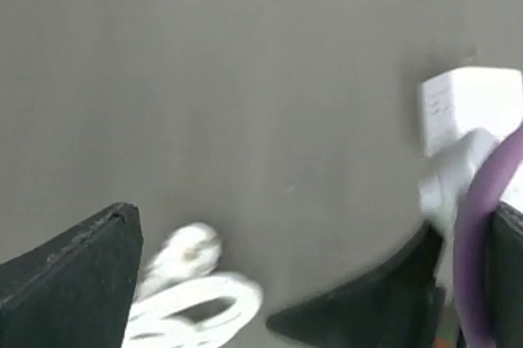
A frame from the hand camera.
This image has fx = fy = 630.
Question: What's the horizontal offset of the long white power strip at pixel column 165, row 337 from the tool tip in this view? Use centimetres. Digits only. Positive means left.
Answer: +8

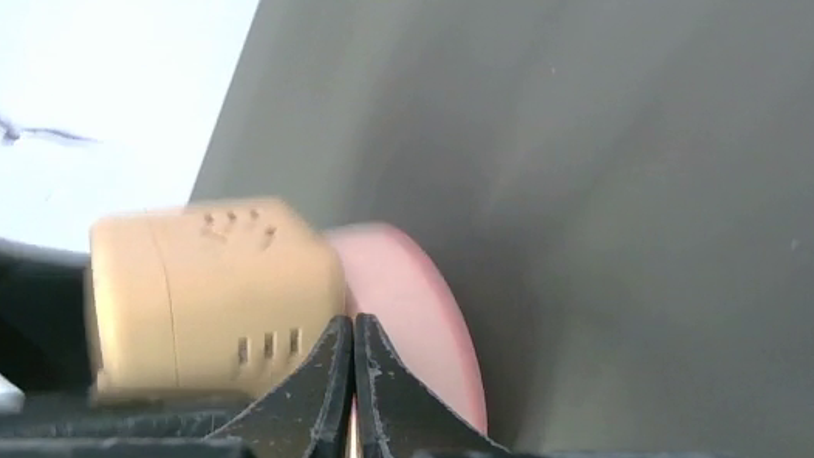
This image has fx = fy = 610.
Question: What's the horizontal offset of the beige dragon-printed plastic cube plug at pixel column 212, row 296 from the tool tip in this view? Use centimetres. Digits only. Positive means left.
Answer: +3

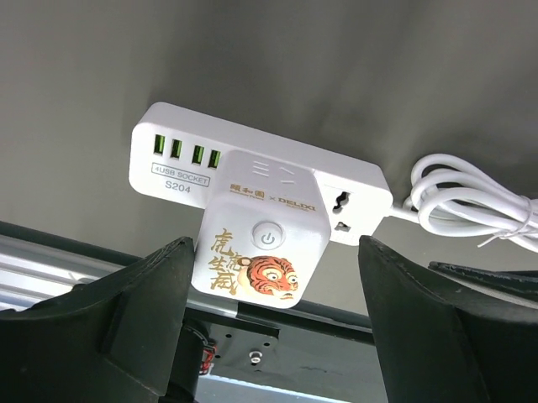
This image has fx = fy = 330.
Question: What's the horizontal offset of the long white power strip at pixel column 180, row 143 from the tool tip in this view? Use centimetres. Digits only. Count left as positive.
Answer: +6

